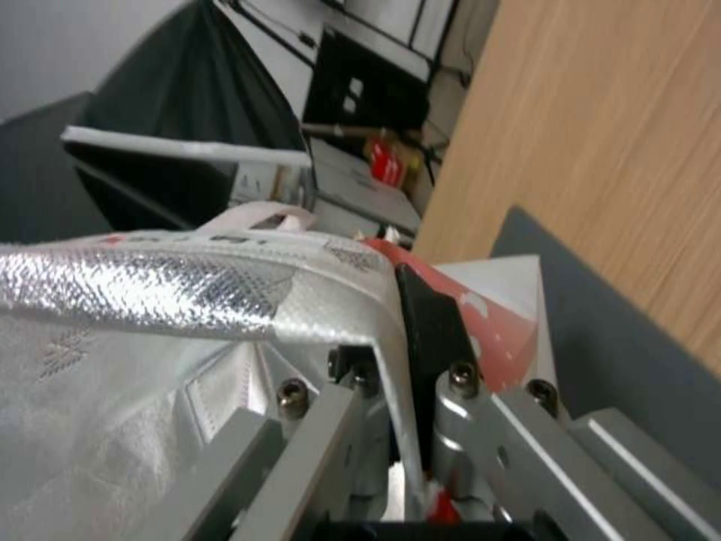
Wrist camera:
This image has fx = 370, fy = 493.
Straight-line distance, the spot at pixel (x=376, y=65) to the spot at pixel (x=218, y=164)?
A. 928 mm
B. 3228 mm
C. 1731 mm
C
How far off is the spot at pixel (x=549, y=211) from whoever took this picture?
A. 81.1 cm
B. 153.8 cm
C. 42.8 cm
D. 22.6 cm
C
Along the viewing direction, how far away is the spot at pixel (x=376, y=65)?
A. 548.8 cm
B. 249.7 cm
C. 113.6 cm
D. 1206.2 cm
B
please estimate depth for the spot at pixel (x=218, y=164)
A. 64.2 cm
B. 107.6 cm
B
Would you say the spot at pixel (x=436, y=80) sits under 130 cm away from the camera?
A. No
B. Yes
A
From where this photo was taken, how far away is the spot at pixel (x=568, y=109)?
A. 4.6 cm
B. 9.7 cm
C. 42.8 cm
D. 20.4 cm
C
